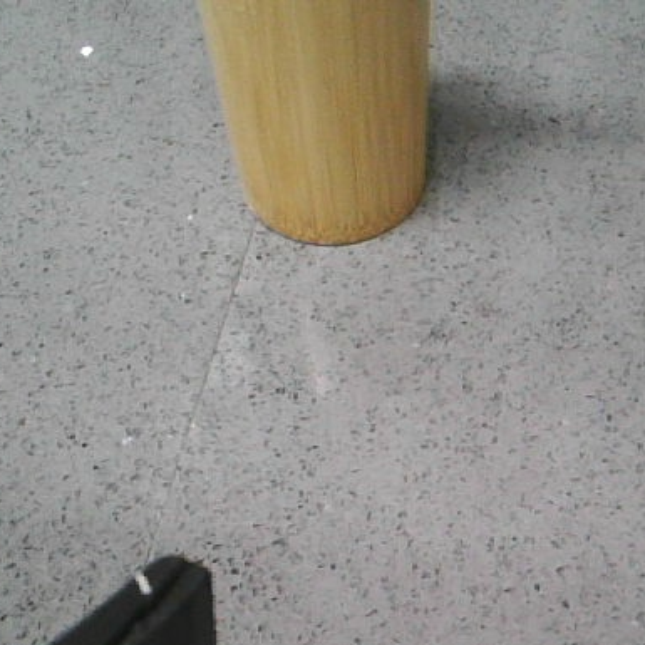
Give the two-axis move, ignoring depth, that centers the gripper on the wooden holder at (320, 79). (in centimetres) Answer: 3.9 cm to the left / 6.9 cm up.
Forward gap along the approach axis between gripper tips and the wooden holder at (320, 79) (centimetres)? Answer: 19.4 cm.
